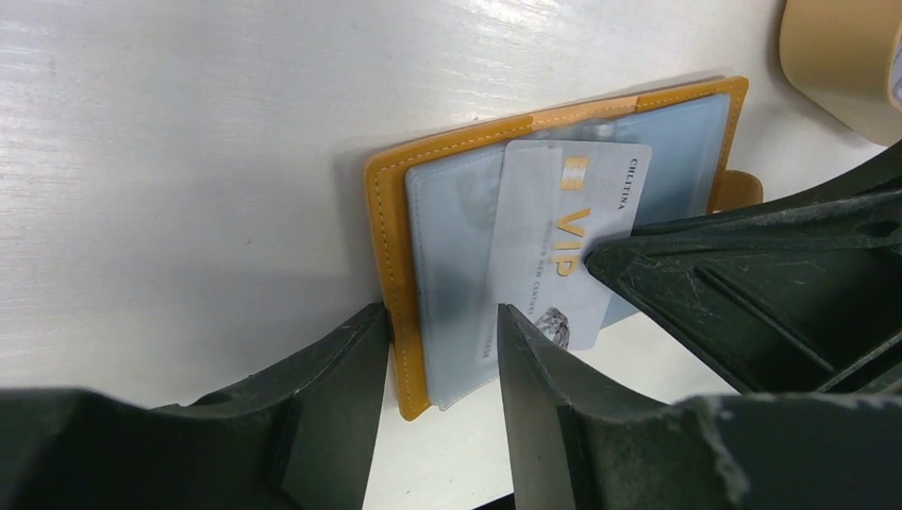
What's the camera depth reading for the card holder near (552, 121) in centimeters? Round it. Say it as you would aloud.
Answer:
Fifteen centimetres.
How much left-right adjustment before the fingers are lined up with the card holder near (552, 121) in centimeters? Round it. Say it as you would aloud.
Answer:
Right: three centimetres.
